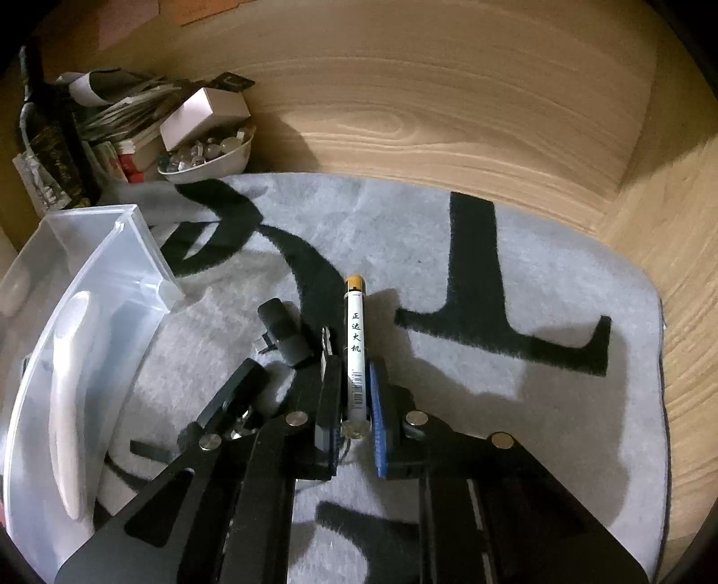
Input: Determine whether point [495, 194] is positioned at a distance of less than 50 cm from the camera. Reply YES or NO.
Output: YES
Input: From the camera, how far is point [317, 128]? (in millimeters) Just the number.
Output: 255
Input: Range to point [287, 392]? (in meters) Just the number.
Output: 0.132
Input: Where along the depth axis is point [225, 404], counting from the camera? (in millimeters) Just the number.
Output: 112
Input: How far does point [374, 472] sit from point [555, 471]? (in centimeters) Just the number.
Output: 10.3
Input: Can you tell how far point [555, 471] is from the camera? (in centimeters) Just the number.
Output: 9.8
